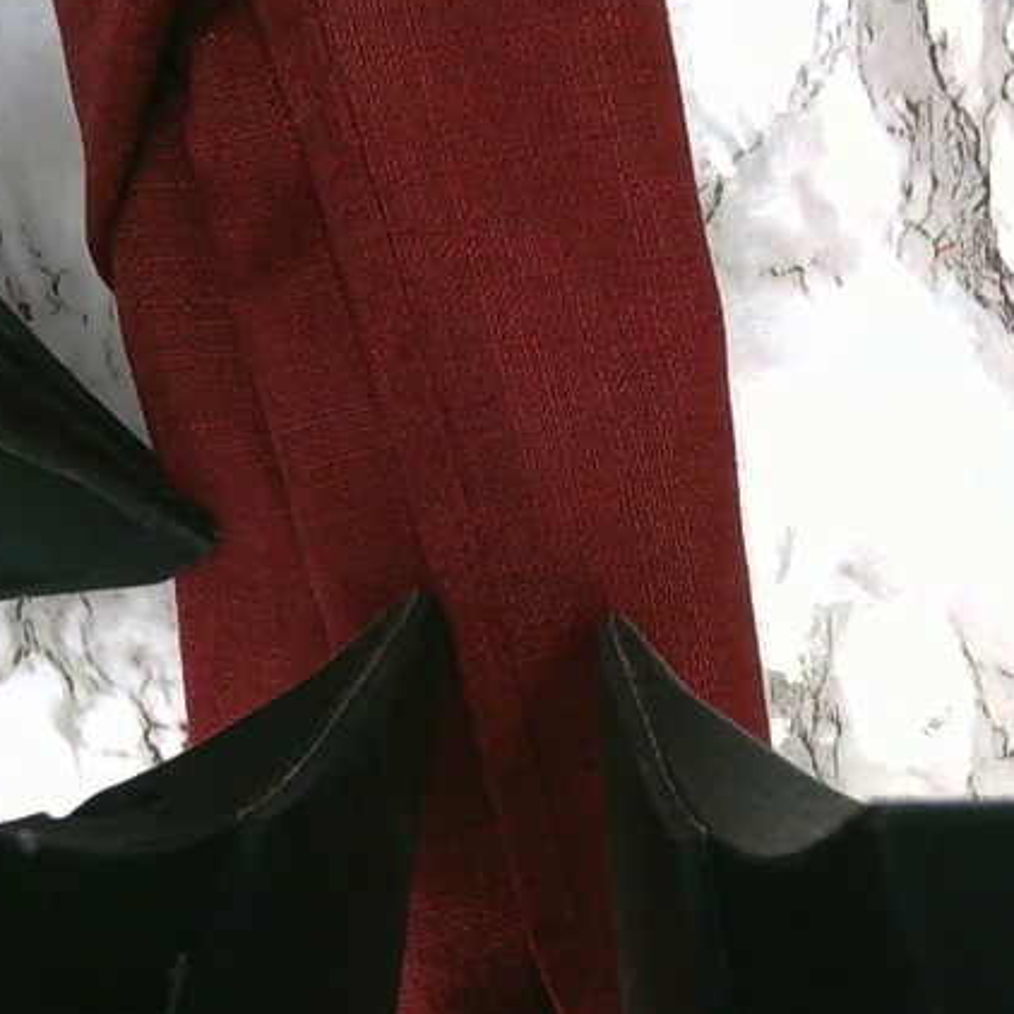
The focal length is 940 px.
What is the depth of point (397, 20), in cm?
13.8
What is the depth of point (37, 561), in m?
0.138
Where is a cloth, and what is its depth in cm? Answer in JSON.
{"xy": [400, 243], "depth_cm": 14.2}
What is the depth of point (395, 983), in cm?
12.0
